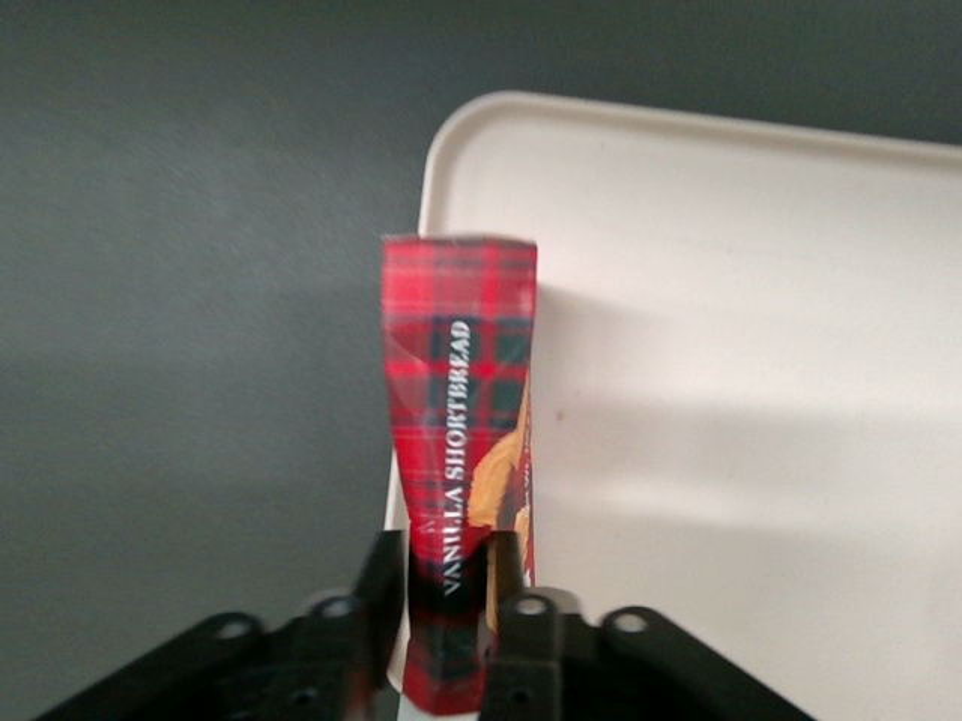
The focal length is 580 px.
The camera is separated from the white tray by 24.8 cm.
